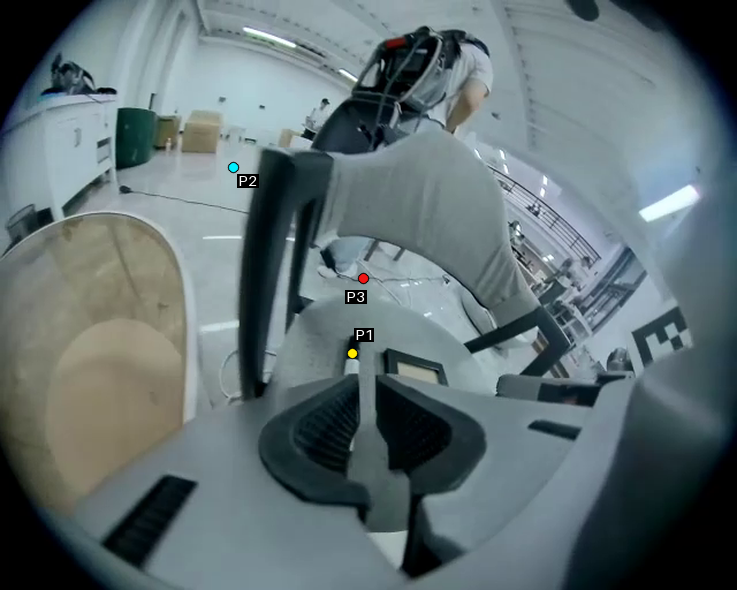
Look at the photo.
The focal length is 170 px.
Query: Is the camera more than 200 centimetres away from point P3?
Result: no
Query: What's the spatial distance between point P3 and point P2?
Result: 227.6 centimetres
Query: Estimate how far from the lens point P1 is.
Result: 21.4 centimetres
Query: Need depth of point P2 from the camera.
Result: 160.8 centimetres
